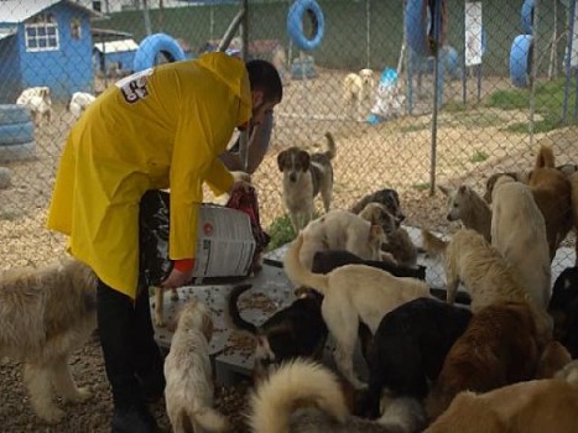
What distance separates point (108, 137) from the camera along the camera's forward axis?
359 cm

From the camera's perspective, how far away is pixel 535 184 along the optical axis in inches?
234

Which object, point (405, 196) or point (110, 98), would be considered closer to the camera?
point (110, 98)

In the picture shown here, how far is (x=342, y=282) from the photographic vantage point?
4.33 metres

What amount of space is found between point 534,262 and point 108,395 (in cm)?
294

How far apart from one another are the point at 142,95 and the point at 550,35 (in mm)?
18745

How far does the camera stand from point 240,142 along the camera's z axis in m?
6.53

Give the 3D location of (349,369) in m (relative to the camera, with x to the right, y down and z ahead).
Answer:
(0.36, 0.90, 4.31)

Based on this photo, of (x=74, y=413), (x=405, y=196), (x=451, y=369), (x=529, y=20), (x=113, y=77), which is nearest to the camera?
(x=451, y=369)

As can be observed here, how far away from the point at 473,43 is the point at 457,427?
14730mm

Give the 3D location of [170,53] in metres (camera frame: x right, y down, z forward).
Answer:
(-1.97, -2.69, 12.18)

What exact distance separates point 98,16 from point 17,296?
812 inches

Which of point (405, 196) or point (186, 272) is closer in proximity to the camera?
point (186, 272)

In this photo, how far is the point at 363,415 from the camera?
388 cm

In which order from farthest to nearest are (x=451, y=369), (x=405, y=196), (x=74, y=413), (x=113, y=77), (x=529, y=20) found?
1. (x=113, y=77)
2. (x=529, y=20)
3. (x=405, y=196)
4. (x=74, y=413)
5. (x=451, y=369)

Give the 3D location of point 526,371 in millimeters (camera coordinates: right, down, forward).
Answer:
(1189, 777, 3648)

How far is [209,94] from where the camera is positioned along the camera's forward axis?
3.57 m

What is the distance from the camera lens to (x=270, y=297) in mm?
5625

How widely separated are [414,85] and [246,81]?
15.6m

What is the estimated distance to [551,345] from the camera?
11.9 ft

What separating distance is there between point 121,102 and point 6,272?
1663mm

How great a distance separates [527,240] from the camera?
191 inches

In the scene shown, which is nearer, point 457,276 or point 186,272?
point 186,272
